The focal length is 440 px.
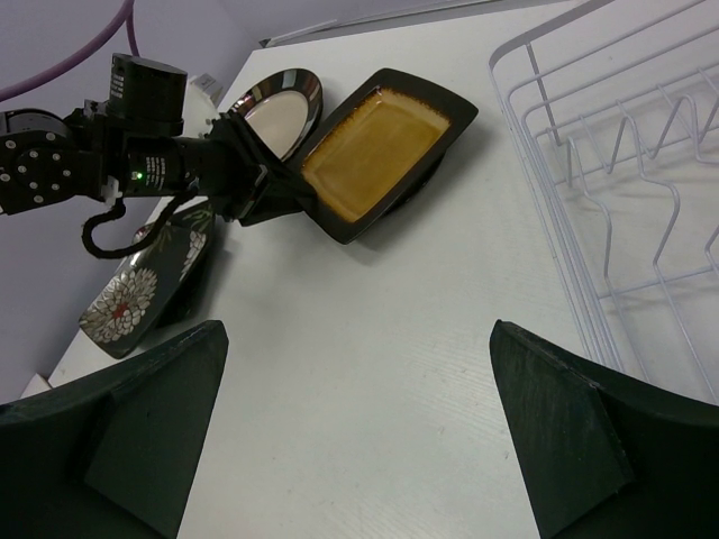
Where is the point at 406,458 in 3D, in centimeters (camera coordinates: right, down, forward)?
(4.1, 15.4, 35.5)

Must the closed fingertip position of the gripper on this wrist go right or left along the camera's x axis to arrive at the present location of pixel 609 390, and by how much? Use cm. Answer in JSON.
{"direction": "right", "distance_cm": 4.8}

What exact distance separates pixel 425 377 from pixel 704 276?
21.6 cm

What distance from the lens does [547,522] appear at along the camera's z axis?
10.2 centimetres

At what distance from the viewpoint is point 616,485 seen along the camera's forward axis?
0.074 metres

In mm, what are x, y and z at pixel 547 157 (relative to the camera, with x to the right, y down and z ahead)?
(179, -103, 411)

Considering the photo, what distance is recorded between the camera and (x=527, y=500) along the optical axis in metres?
0.299

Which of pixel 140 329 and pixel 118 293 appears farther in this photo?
pixel 118 293

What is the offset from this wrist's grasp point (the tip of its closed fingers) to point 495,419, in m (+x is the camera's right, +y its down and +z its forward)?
(0.106, 0.094, 0.184)

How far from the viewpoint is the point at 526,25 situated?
502 mm

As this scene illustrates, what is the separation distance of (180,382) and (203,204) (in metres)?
0.570

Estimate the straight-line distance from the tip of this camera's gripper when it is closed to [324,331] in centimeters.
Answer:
31.2

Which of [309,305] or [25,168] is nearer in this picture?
[25,168]

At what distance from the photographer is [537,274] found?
36.6cm

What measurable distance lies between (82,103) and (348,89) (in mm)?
430

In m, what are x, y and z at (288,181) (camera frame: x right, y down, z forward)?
(-0.071, -0.091, 0.469)

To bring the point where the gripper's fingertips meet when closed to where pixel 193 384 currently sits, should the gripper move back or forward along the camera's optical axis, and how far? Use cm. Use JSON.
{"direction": "back", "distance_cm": 2.8}

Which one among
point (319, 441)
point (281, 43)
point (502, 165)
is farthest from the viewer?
point (281, 43)

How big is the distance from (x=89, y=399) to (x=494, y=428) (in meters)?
0.309

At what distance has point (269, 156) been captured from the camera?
47.4cm

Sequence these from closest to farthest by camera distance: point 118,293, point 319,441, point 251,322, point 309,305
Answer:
1. point 319,441
2. point 309,305
3. point 251,322
4. point 118,293

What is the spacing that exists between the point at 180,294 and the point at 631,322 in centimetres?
49.9

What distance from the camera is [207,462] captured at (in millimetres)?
459

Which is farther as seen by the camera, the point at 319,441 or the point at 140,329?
the point at 140,329

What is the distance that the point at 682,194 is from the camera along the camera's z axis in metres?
0.335

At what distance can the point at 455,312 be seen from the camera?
0.389 metres

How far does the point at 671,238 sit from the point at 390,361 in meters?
0.242
